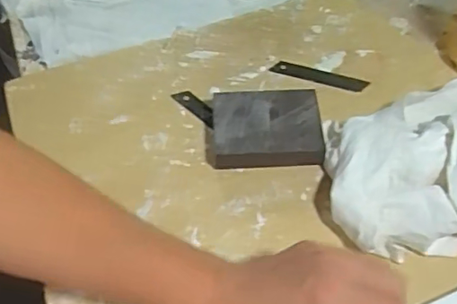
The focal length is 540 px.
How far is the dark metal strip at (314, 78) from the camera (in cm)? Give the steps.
Edge pixels: (273, 66), (365, 88)
Physical span ≈ 9.9 cm
Apparent span = sqrt((365 - 273)^2 + (88 - 66)^2) = 95 px
Distance from the camera = focal length * physical span / apparent span = 540 * 9.9 / 95 = 56.3 cm
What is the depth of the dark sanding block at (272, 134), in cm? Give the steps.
Edge pixels: (206, 131), (321, 125)
Physical span ≈ 10.7 cm
Apparent span = sqrt((321 - 206)^2 + (131 - 125)^2) = 115 px
Distance from the camera = focal length * physical span / apparent span = 540 * 10.7 / 115 = 50.2 cm
